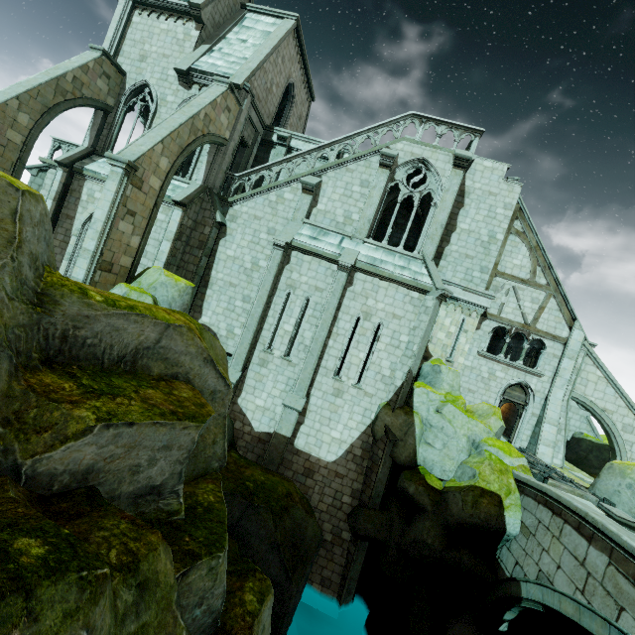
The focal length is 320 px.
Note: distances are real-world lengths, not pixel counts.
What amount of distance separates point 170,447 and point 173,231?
12.4 metres

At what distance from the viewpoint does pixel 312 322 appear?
1451 cm

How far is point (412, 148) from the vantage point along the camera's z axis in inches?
595

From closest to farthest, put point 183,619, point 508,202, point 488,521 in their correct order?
1. point 183,619
2. point 488,521
3. point 508,202

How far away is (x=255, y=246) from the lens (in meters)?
16.1

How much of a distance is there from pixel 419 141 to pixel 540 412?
49.7ft

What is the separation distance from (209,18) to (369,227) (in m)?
14.2

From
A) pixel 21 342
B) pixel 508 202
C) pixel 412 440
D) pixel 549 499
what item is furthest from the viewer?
pixel 508 202

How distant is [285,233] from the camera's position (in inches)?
581

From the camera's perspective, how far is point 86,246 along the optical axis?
11.1 m

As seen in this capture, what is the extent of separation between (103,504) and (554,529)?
1050cm

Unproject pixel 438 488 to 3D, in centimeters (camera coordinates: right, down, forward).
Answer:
(438, 622, 1155)

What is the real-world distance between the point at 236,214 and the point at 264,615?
1542 cm

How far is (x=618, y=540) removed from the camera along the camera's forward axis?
21.4ft

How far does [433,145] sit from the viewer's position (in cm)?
1498

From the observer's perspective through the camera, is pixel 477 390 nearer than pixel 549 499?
No

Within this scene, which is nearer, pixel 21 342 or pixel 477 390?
pixel 21 342

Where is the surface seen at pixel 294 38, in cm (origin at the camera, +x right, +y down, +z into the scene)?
(-138, -1656, 1883)

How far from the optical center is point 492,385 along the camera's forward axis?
17.2 meters

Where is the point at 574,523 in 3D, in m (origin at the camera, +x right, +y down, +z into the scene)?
(6.38, 5.10, 7.86)

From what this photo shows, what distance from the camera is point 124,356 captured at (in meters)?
5.92

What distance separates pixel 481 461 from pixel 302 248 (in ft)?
36.1

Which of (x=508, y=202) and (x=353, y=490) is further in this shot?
(x=508, y=202)
